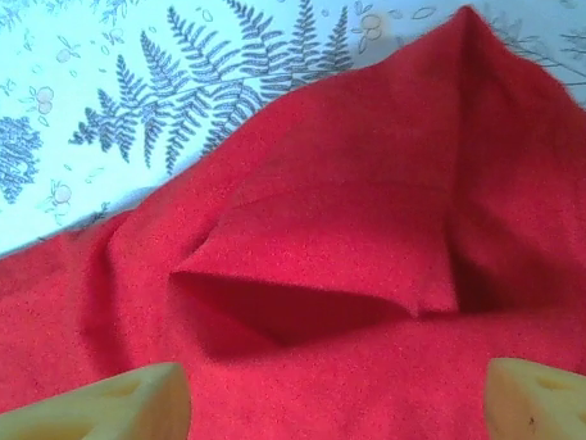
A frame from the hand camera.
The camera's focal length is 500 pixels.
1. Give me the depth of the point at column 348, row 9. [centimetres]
23.5
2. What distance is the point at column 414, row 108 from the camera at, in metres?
0.173
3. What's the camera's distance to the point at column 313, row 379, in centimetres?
16.2
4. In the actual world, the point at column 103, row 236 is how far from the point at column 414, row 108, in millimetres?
153
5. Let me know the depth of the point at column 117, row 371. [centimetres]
22.2
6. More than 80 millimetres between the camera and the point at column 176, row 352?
Yes
